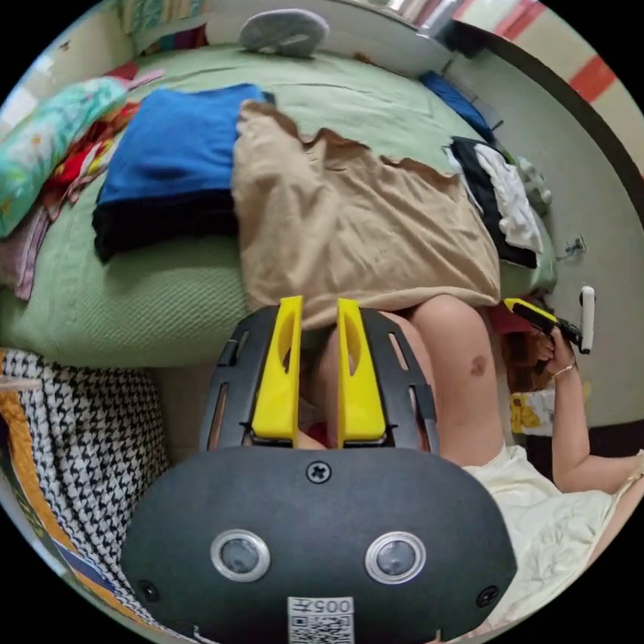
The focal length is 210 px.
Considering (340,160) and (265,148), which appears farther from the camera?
(340,160)

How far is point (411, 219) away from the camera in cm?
35.9

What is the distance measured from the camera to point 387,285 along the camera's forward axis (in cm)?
33.2

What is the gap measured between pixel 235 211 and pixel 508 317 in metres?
1.434

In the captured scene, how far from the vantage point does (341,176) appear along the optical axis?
335 millimetres

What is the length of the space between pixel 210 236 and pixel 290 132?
0.240 meters

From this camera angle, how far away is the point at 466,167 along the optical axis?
0.422m

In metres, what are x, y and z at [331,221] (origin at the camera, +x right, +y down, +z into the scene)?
(0.014, -0.155, 0.302)

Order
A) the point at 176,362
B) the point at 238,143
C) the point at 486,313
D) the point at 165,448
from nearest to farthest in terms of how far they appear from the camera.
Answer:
the point at 238,143 < the point at 176,362 < the point at 165,448 < the point at 486,313

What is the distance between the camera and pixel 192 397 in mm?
623

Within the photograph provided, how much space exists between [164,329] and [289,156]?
29.9 cm

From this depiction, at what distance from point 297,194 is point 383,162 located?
0.279 metres

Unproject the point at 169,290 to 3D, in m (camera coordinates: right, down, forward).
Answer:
(-0.209, -0.040, 0.243)

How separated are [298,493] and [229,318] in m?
0.269

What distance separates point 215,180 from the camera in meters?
0.210

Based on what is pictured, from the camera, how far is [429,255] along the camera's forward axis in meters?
0.352

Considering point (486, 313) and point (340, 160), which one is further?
point (486, 313)

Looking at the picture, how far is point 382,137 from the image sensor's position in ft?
1.353

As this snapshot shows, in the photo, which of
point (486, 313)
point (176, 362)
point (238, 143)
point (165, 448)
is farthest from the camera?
point (486, 313)

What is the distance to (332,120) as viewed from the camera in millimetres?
375

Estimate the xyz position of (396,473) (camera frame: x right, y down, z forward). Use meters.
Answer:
(0.020, 0.042, 0.047)

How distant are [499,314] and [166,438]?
177.7cm

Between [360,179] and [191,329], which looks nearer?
[191,329]
